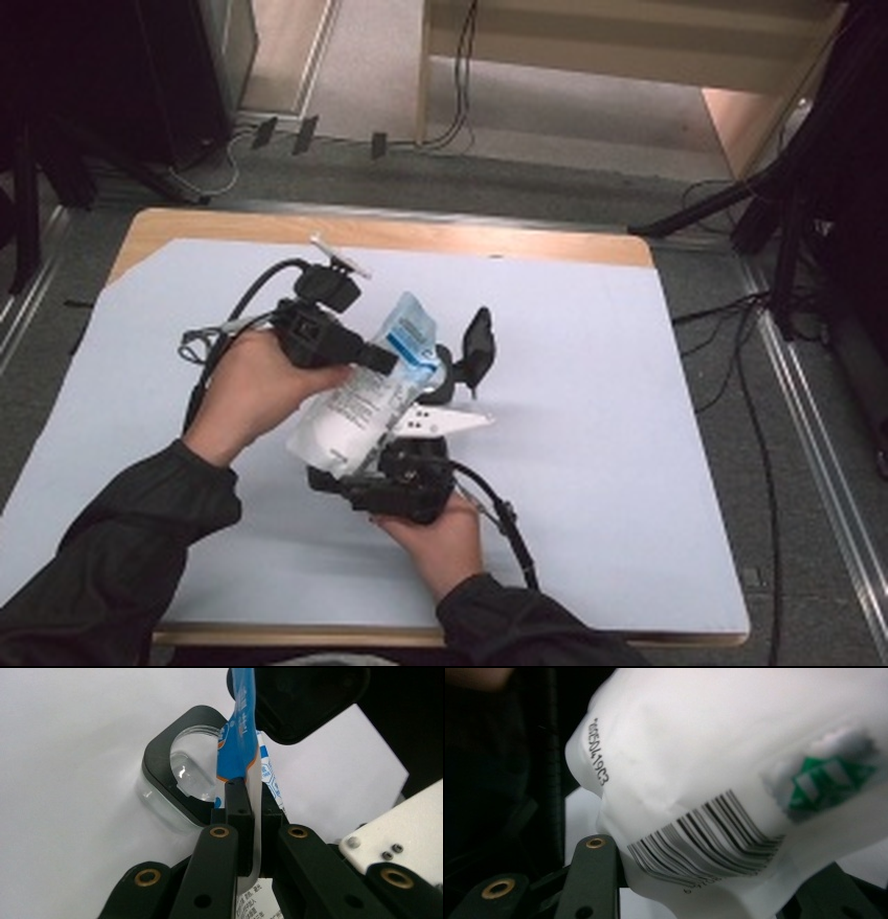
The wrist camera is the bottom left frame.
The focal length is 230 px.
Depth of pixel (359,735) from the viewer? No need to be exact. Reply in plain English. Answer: Around 38 centimeters.
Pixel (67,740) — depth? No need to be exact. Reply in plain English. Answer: 20 centimeters or so.
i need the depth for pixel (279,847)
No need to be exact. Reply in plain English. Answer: Roughly 7 centimeters from the viewpoint.
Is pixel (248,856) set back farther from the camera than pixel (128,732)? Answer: Nope
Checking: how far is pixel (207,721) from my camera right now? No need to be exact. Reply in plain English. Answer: That's 17 centimeters.
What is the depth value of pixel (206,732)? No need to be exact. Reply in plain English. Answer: 17 centimeters or so.
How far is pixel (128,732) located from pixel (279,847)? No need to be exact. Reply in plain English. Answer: I get 20 centimeters.
